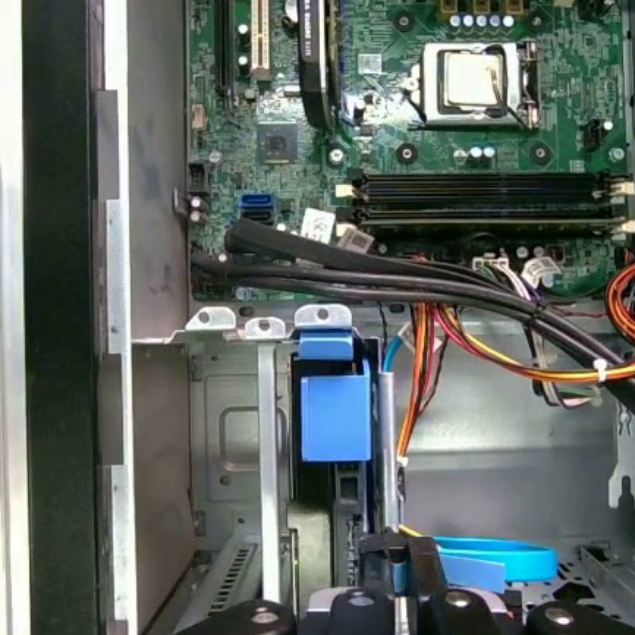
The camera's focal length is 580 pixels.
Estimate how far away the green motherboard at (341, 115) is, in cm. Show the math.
True size ~ 24.1 cm
Opposite edges: (189, 115), (624, 115)
Apparent size = 624 - 189 = 435 px
Distance from the camera = focal length * true size / apparent size = 580 * 24.1 / 435 = 32.1 cm
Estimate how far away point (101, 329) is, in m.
0.162
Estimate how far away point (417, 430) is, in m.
0.333
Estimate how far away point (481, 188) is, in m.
0.311
